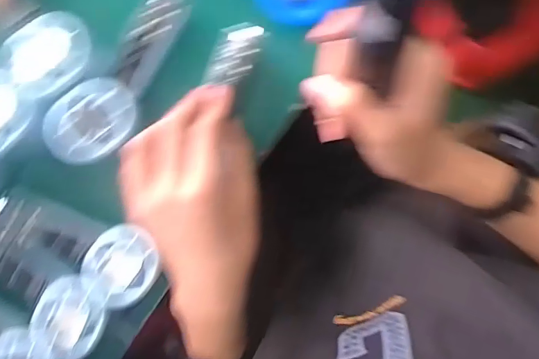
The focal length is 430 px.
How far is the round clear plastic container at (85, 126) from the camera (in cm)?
35.5
